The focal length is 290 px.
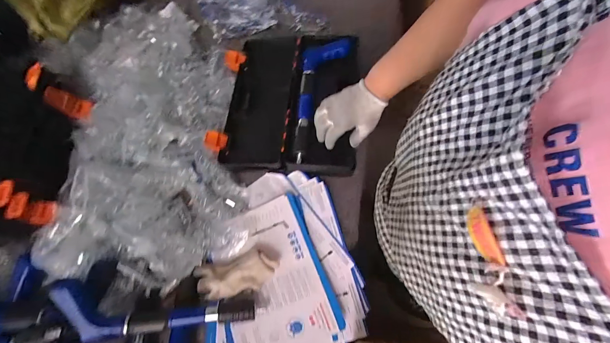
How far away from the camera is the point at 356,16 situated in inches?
46.46

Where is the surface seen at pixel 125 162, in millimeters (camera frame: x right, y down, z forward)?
(-376, -18, 608)

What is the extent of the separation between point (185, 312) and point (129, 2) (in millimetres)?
912

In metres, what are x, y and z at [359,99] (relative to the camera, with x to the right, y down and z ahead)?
(0.096, -0.125, 0.506)

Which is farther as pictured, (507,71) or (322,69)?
(322,69)

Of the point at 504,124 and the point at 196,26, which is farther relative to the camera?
the point at 196,26

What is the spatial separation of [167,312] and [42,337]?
0.615ft

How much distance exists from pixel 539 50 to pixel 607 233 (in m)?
0.114

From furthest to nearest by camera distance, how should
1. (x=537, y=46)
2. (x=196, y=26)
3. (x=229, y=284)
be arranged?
(x=196, y=26), (x=229, y=284), (x=537, y=46)

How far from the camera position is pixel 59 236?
52.0 centimetres

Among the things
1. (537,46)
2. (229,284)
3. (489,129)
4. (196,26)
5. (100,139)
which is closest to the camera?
(537,46)

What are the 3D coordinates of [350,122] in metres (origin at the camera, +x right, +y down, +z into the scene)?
(0.080, -0.087, 0.517)

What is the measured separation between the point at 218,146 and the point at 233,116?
0.081 meters

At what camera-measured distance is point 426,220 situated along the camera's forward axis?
0.269 m

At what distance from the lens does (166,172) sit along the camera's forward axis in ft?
1.965

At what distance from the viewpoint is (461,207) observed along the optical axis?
224 millimetres

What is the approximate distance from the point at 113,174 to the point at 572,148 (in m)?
0.672

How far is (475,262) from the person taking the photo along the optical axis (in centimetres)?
21.8

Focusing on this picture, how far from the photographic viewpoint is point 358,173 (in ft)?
1.994

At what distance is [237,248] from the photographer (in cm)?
54.1

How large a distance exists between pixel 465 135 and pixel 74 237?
0.642 m

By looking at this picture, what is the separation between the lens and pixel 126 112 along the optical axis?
661 mm

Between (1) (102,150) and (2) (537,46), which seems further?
(1) (102,150)
